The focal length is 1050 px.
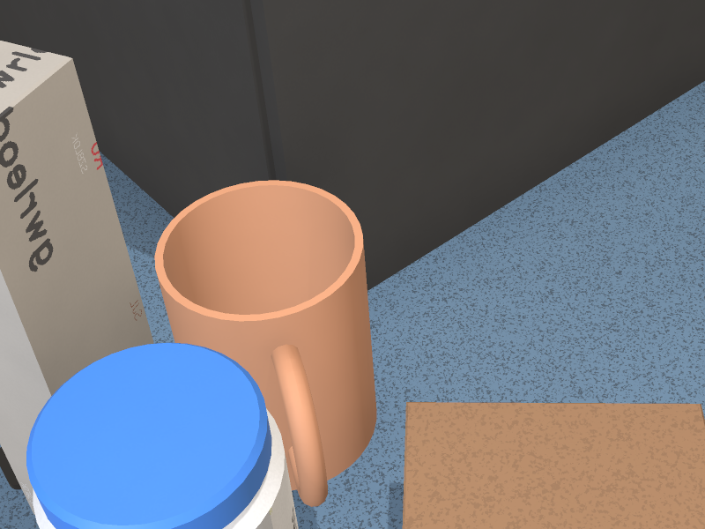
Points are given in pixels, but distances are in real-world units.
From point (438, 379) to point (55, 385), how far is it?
0.176 meters

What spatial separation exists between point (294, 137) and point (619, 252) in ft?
0.597

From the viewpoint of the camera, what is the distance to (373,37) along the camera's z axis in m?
0.412

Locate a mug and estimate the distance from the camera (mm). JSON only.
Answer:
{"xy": [274, 271], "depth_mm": 434}

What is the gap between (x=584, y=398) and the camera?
1.447ft

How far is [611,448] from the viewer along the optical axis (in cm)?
35.8

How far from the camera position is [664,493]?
13.53 inches

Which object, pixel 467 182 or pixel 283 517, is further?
pixel 467 182

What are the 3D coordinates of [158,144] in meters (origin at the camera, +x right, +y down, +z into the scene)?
(-0.095, -0.059, 0.511)

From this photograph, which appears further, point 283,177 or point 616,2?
point 616,2

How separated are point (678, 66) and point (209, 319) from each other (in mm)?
342

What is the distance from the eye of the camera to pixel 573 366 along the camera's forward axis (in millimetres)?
454

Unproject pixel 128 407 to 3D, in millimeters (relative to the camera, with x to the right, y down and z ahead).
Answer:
(-66, 42, 307)

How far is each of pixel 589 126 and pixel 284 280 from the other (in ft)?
0.672

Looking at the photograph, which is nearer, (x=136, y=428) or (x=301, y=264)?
(x=136, y=428)

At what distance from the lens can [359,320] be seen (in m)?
0.383

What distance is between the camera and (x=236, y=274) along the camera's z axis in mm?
429

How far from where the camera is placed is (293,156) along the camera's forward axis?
16.43 inches
